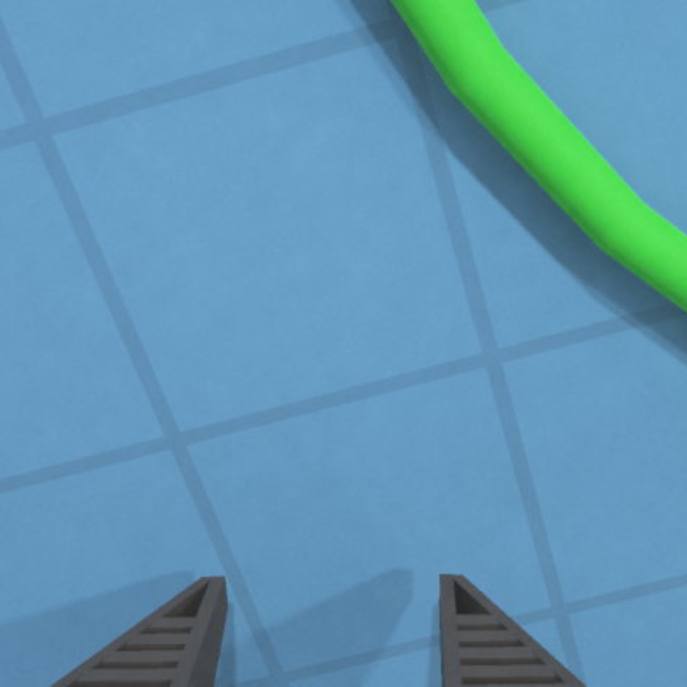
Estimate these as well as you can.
[INFO] end effector centering move for point column 66, row 597: 3.5 cm to the left and 0.5 cm down
[INFO] EE-frame delta to point column 629, row 414: 3.7 cm to the right, 2.0 cm up and 0.8 cm forward
[INFO] left-right and up-down from the gripper axis to point column 73, row 367: 3.0 cm to the left and 2.8 cm up
[INFO] end effector to point column 66, row 597 axial: 0.5 cm
